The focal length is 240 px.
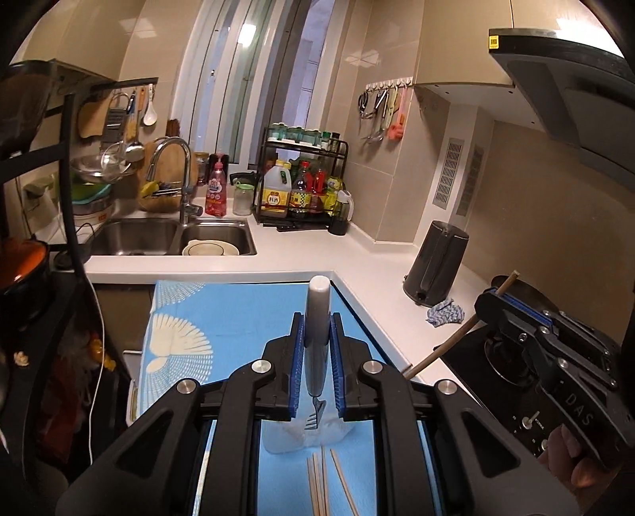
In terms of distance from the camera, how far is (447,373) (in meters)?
0.454

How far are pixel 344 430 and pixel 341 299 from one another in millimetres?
452

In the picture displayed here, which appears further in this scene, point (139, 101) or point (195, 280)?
point (139, 101)

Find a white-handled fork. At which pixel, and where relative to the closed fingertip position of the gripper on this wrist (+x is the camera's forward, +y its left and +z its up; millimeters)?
(317, 313), offset (-28, 0, 11)

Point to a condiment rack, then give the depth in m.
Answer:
(305, 189), 1.068 m

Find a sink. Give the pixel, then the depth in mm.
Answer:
(158, 234), 898 mm

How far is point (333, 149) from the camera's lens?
108.8 centimetres

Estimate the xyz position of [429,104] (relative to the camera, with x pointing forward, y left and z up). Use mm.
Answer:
(731, -428, 590)

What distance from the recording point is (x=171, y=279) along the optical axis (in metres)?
0.594

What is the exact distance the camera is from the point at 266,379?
0.073 m

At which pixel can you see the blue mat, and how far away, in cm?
[238,318], 56.4 cm

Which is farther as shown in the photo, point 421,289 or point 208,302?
point 421,289

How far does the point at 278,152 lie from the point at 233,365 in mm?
944

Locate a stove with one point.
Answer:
[516,357]

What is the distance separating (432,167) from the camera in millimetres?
876

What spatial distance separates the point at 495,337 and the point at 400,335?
1.046 feet

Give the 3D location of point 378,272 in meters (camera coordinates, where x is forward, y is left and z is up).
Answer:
(0.840, -0.213, -0.052)

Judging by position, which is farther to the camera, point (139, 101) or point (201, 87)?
point (201, 87)

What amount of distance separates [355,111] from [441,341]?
1.060 meters

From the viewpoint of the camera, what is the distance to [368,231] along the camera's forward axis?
0.992 metres

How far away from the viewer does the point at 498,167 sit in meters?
0.738

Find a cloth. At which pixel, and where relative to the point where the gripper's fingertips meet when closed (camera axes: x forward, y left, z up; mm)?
(444, 313), offset (506, -372, -129)

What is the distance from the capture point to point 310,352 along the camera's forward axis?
0.115 meters
